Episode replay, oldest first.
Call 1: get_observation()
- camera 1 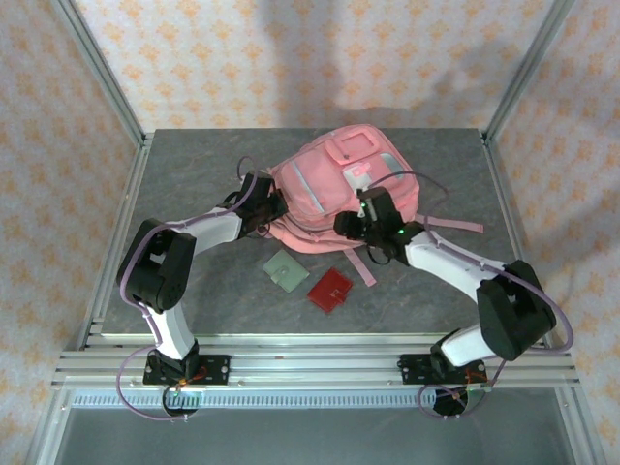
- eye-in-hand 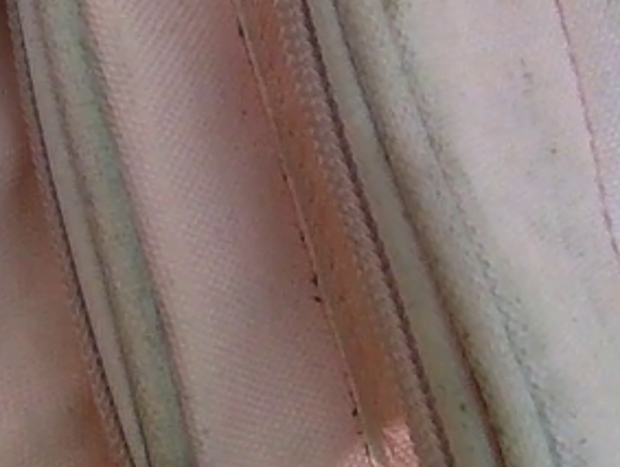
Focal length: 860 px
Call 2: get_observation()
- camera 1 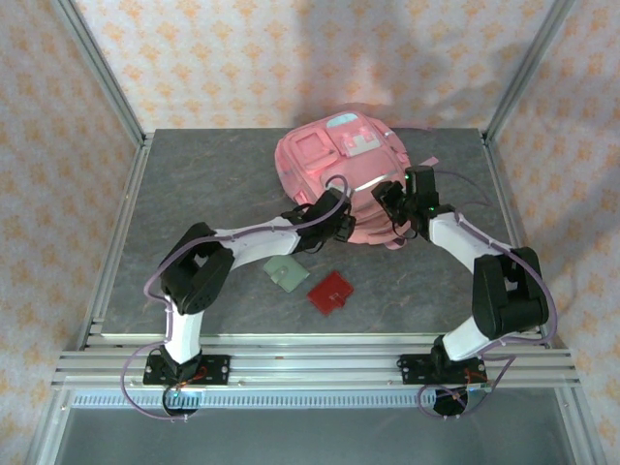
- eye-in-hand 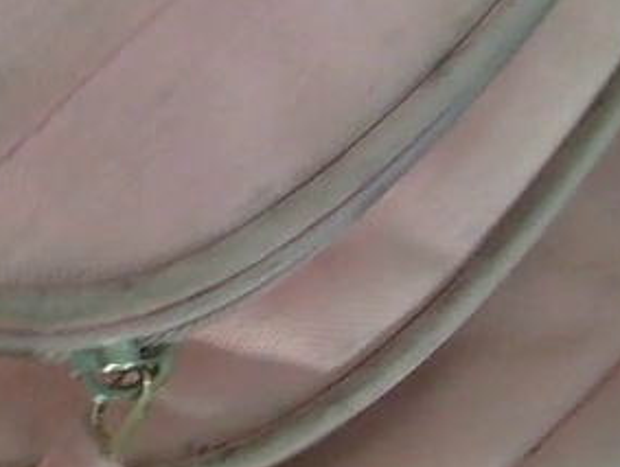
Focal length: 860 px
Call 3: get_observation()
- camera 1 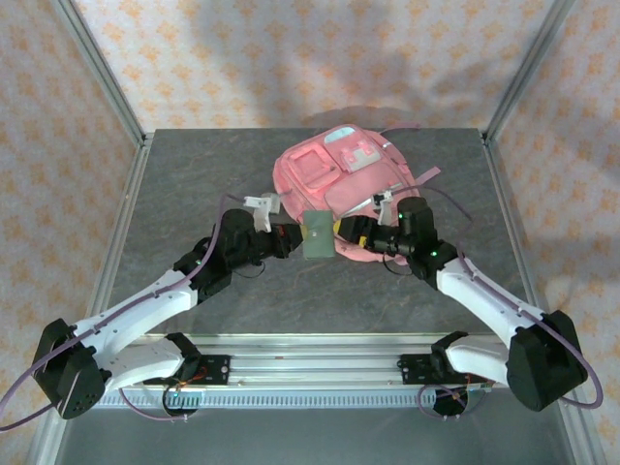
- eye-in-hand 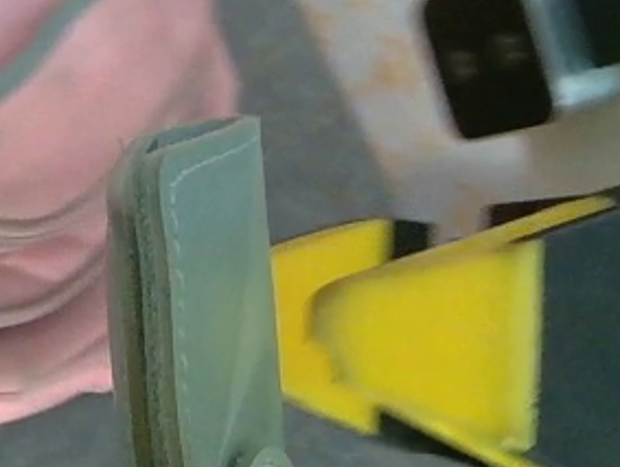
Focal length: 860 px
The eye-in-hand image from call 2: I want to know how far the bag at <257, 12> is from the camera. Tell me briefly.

10.7cm, roughly.

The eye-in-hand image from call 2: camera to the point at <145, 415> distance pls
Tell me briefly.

Close to 11.3cm.

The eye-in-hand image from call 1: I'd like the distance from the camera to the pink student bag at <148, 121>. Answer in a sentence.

The camera is 10.0cm from the pink student bag at <148, 121>.

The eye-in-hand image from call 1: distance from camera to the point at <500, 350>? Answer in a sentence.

It's 10.5cm away.

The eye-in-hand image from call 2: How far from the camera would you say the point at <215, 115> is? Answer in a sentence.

Its depth is about 10.6cm.

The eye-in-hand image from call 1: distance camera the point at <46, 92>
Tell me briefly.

Looks like 9.7cm.

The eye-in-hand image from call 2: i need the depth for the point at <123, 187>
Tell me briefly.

Somewhere near 10.3cm.

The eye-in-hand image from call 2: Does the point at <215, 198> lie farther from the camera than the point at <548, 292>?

no

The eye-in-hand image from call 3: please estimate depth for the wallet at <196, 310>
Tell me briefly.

Close to 10.0cm.

